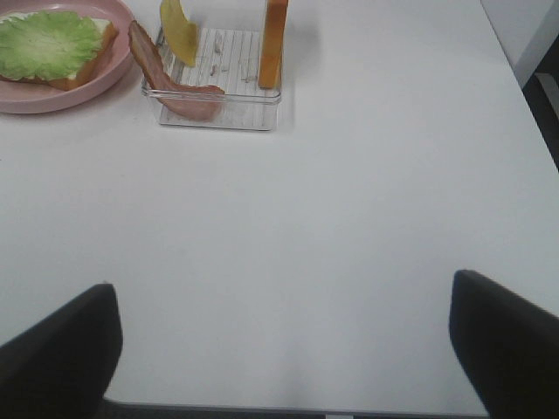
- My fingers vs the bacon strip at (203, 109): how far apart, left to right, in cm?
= left 6.9
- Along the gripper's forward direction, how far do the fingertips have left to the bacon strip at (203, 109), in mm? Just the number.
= 337
